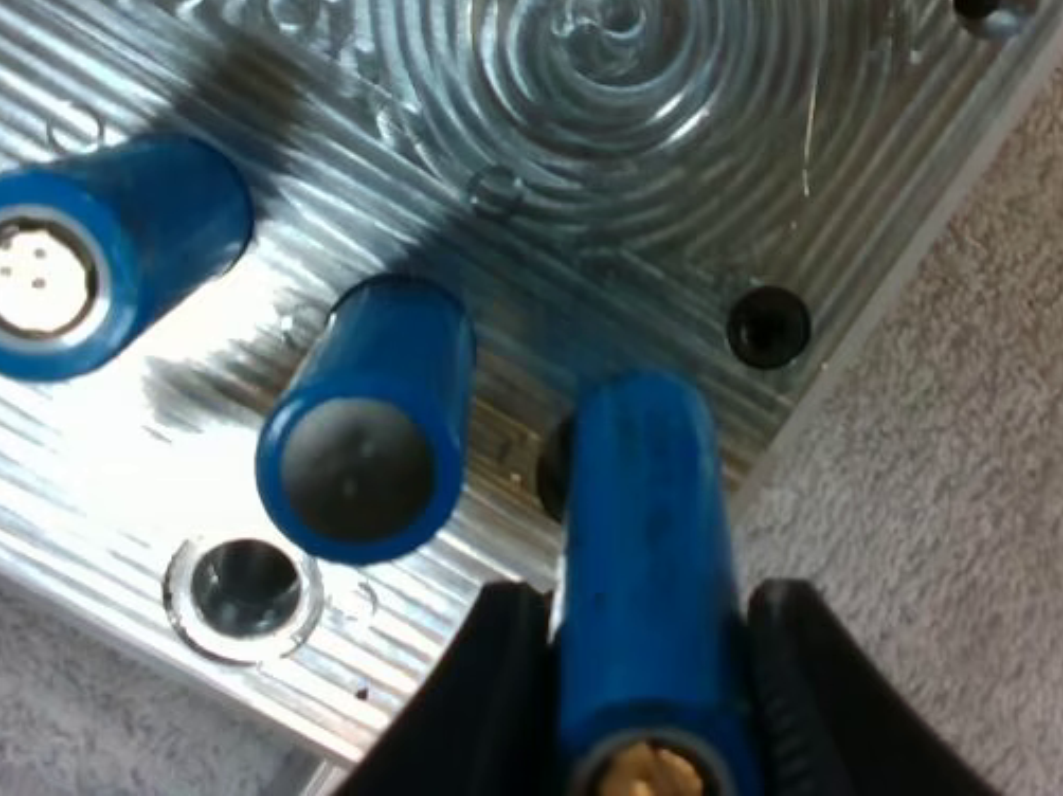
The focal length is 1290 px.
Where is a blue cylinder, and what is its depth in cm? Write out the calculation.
Position in the image: (56, 261)
Edge pixels: (66, 159), (116, 352)
Size in the image = sqrt((116 - 66)^2 + (352 - 159)^2) = 199 px
True size ≈ 1.7 cm
Depth = focal length * true size / size in the image = 1290 * 1.7 / 199 = 11.0 cm
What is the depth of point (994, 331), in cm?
21.6
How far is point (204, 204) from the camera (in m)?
0.135
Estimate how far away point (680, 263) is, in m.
0.155
